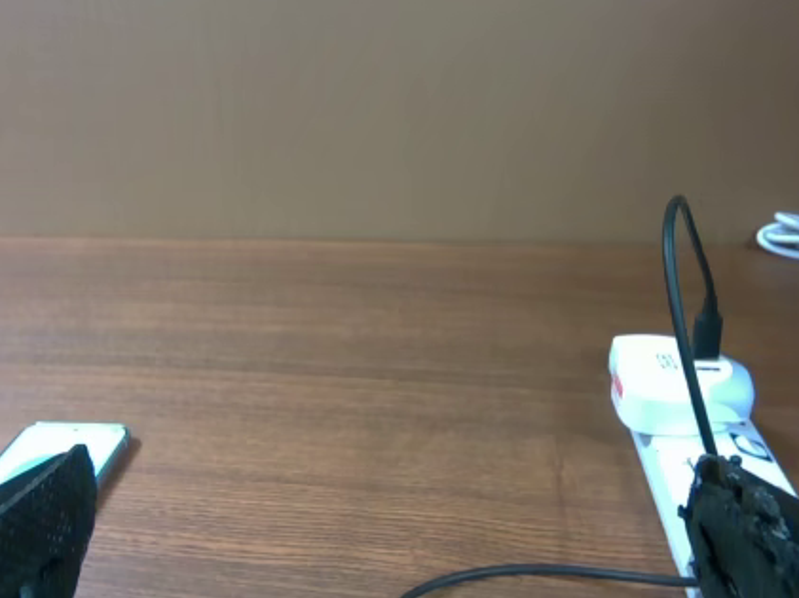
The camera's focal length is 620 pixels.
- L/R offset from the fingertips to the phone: 211 millimeters left
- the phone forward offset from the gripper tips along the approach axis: 218 millimeters
